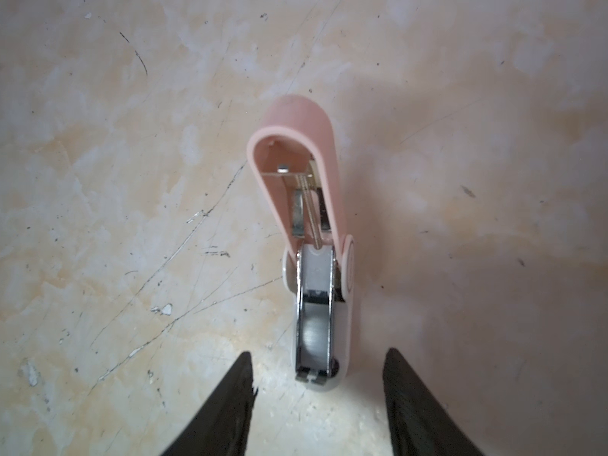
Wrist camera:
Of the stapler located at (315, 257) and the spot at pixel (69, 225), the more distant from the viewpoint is the spot at pixel (69, 225).
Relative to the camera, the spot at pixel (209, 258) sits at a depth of 15 cm.
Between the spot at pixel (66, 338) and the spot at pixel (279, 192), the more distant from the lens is the spot at pixel (66, 338).
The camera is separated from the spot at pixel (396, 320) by 12 cm.
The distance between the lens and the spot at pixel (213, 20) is 16 cm.
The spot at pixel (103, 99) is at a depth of 19 cm.
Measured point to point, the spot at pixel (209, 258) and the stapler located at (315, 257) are 7 cm apart.
